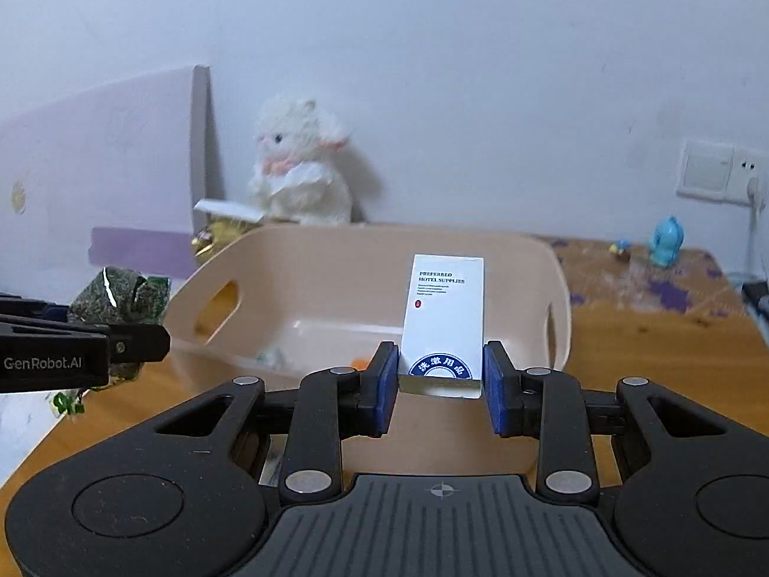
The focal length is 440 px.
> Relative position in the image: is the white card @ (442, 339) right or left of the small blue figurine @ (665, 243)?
left
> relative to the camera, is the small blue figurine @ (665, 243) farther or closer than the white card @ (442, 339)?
farther
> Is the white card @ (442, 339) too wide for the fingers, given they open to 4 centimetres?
no
